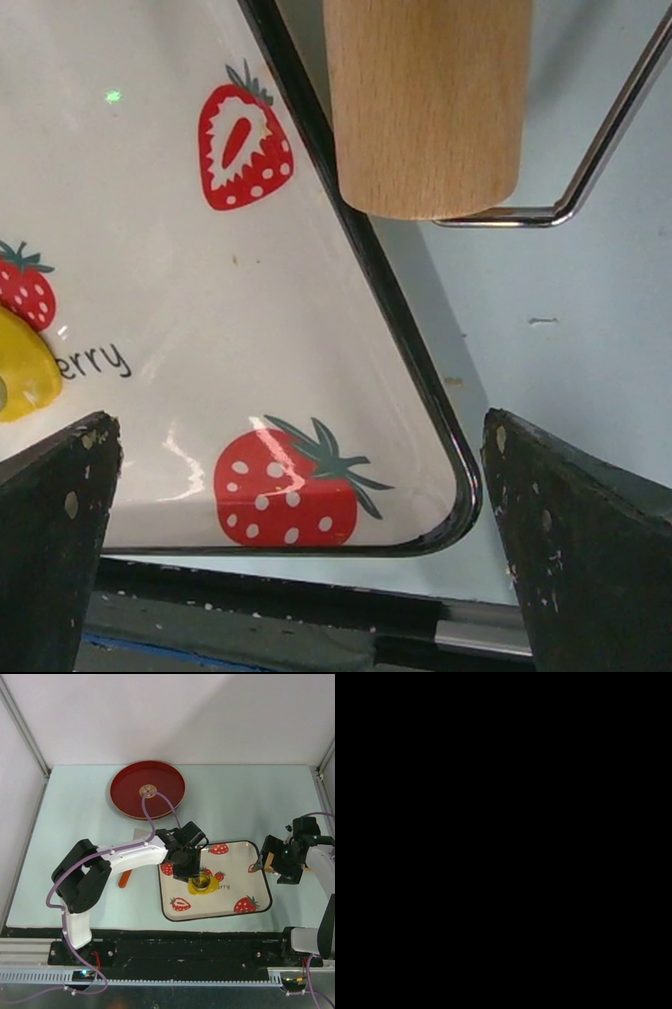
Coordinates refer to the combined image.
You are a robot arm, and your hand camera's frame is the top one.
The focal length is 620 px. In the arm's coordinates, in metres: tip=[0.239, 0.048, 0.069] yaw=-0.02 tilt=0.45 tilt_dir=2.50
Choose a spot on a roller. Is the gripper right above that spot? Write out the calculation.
Roller: at (426, 102)
Going straight down, the gripper lands at: (362, 310)
Offset right in the picture: about 0.019 m
Offset up in the picture: about 0.071 m
Picture right, in the arm's axes = (cos(yaw), sin(yaw)) = (cos(-0.02), sin(-0.02)) = (1.000, -0.020)
Picture up, in the arm's axes = (-sin(yaw), cos(yaw)) = (0.020, 1.000)
Move = offset right * picture right + offset up * picture up = 0.019 * (1.000, -0.020) + 0.071 * (0.020, 1.000) = (0.020, 0.071) m
Target = tip + move = (0.239, 0.048) + (0.020, 0.071) = (0.259, 0.119) m
Distance to move = sqrt(0.020^2 + 0.071^2) = 0.074 m
Lined up (within 0.02 m)? 0.074 >= 0.02, so no
